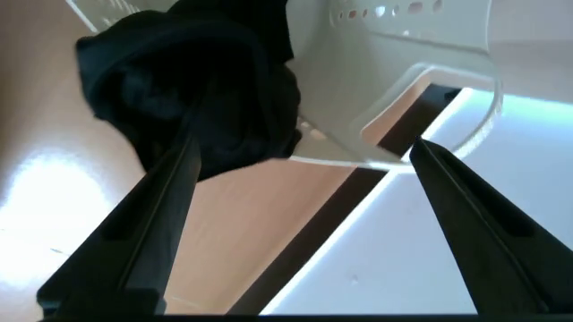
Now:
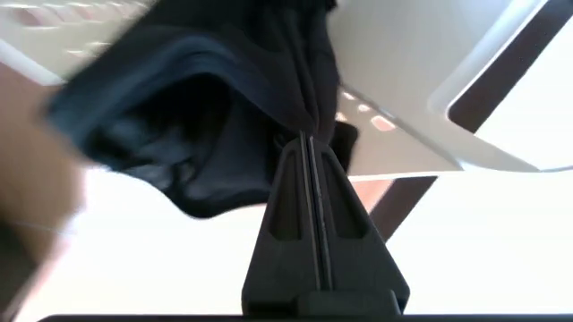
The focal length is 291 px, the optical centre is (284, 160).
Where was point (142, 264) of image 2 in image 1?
[53, 257]
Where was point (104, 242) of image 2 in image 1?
[13, 226]
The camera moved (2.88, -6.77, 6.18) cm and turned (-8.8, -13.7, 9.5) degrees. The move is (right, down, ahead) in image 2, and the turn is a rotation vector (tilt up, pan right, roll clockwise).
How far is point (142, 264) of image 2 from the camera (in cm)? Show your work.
In image 1: (53, 257)
Lens distortion: too large to triangulate
Estimated depth ≈ 63.6 cm
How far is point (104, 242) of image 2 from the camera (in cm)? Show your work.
In image 1: (13, 226)
Lens distortion: too large to triangulate
Estimated depth ≈ 59.9 cm
